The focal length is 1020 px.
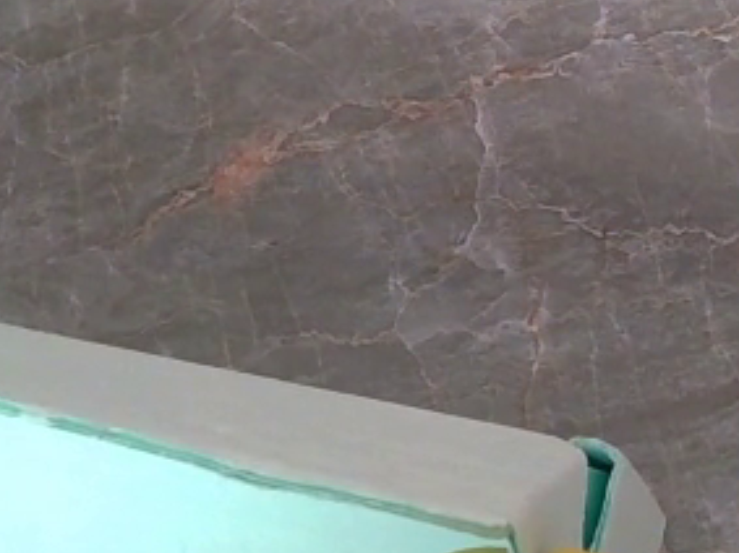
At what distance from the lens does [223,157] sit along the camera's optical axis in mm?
264

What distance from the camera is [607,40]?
0.24 metres

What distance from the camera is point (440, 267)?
9.38 inches

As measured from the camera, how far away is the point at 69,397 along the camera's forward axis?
132 millimetres

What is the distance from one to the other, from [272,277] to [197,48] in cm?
6.9

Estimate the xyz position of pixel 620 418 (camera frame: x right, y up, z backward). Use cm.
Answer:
(5.4, -3.1, -21.6)

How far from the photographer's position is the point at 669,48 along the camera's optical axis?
23.4cm

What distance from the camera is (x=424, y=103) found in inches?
9.88

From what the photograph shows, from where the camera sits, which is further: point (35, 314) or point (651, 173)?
point (35, 314)

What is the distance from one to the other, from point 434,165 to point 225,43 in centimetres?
6.9

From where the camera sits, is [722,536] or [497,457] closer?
[497,457]

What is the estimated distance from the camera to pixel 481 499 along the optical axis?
0.10 metres

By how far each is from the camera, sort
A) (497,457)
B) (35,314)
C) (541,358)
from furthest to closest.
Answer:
(35,314) > (541,358) > (497,457)

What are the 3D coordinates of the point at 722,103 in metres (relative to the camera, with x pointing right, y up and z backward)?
(0.082, 0.040, -0.227)

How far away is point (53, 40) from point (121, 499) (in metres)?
0.20

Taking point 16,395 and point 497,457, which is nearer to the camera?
point 497,457

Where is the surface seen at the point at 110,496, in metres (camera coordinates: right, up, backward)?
(-0.029, -0.026, -0.127)

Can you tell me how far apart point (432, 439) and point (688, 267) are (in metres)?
0.12

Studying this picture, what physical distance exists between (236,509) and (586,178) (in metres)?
0.14

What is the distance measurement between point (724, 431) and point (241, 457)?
0.13 metres

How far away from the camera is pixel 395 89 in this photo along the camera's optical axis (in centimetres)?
25.4

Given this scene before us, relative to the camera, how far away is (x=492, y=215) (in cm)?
23.7

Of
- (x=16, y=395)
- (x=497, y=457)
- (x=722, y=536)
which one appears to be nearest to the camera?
(x=497, y=457)
